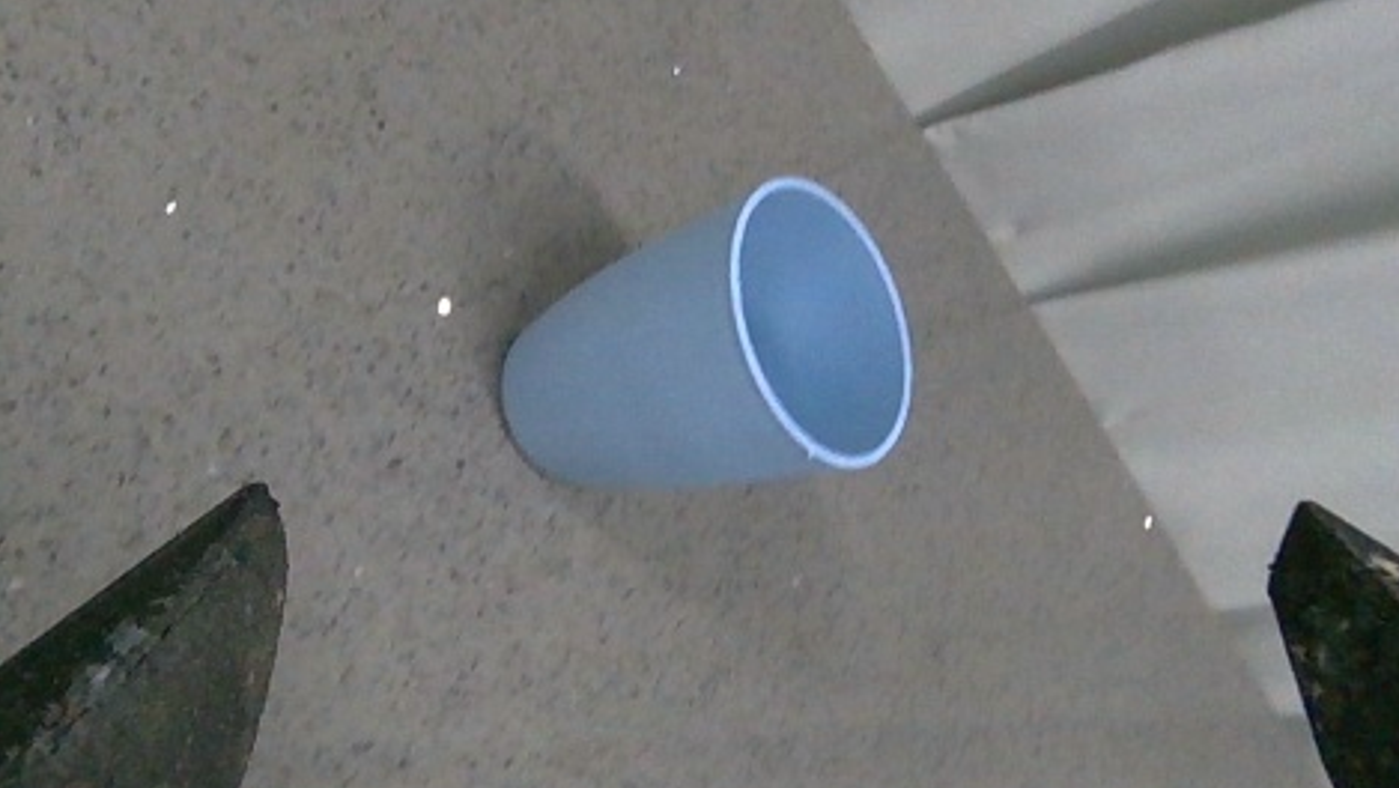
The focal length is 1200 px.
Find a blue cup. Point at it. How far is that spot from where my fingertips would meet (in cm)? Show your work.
Where the fingertips would meet: pixel (784, 536), depth ≈ 10.2 cm
Blue cup: pixel (639, 377), depth ≈ 31.1 cm
Ahead = object depth − fingertip depth = 31.1 − 10.2 = 20.9 cm
Right of the fingertips ≈ -1.6 cm
Down from the fingertips ≈ -0.4 cm
Straight-line distance = √(ahead² + right² + down²) = √(20.9² + (-1.6)² + (-0.4)²) = 21.0 cm
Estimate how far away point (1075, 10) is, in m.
0.565
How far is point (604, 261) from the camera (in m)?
0.415
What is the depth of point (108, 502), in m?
0.268
